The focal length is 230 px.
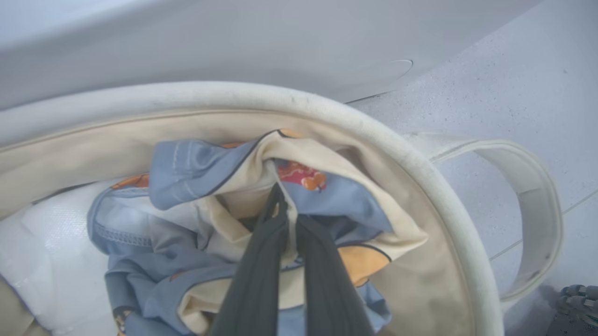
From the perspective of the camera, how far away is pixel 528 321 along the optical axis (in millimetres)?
361

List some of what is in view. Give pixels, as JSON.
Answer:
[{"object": "clothes", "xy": [187, 168]}]

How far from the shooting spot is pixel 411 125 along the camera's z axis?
37.6 cm

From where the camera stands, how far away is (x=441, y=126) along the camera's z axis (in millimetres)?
378

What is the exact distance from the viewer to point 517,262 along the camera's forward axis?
1.222 feet
